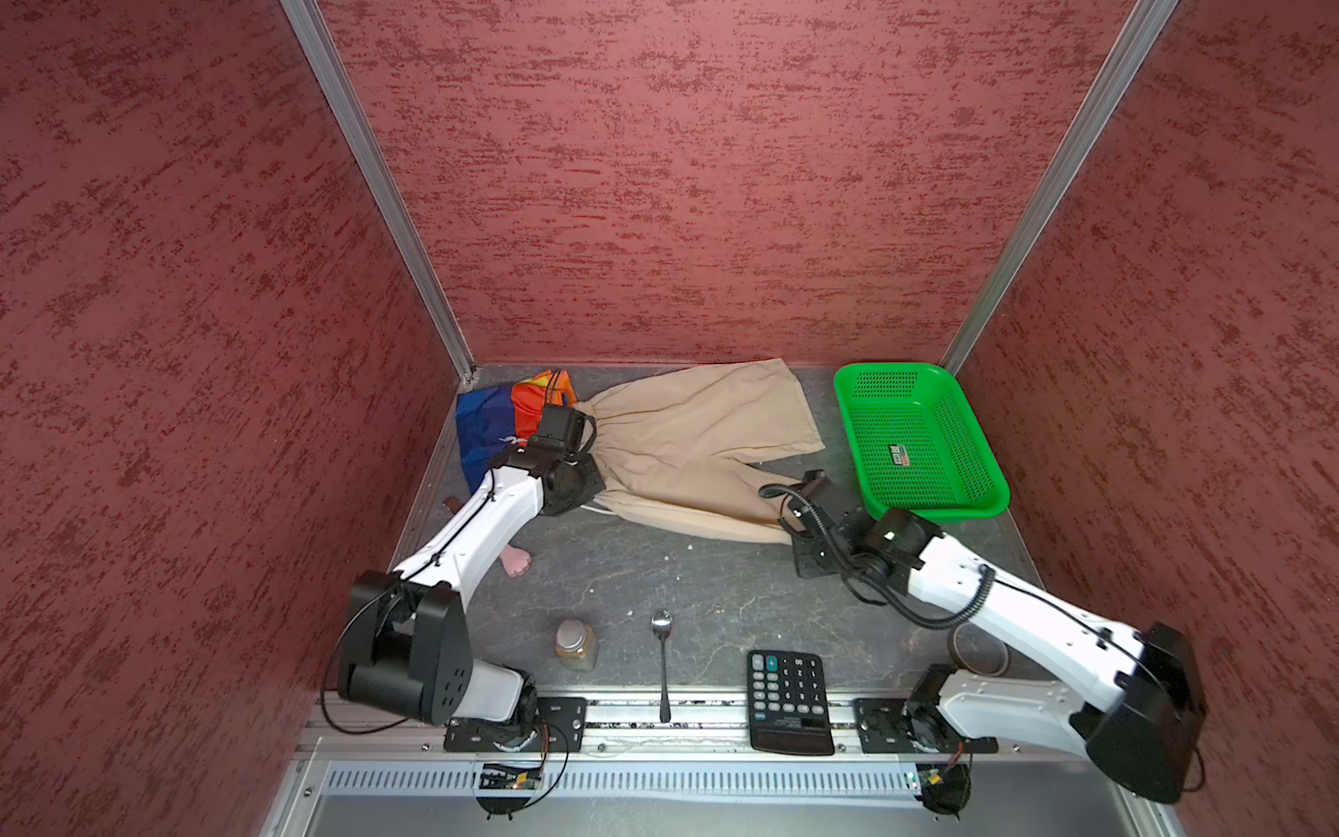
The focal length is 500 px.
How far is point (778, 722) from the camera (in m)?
0.74
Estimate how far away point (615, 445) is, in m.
1.05
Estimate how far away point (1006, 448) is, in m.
1.06
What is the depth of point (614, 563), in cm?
92.1
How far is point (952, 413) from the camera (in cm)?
107.3
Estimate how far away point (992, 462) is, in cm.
95.9
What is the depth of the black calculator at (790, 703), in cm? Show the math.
Physical span ≈ 11.9 cm
Endpoints: (751, 703), (830, 703)
Span in pixels = 830 - 751 = 79 px
Depth = focal length × physical span / span in pixels = 500 × 11.9 / 79 = 75.3 cm
